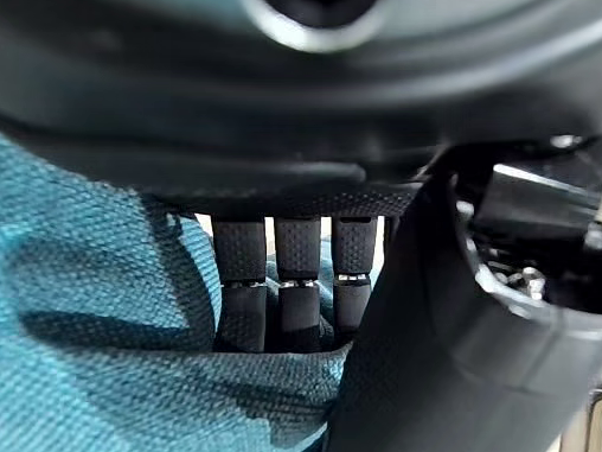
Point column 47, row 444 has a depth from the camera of 7.1 centimetres.
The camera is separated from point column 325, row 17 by 4.7 centimetres.
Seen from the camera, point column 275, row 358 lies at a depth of 8.5 centimetres.
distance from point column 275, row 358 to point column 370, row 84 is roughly 6.3 centimetres
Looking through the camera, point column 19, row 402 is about 7.0 centimetres away.
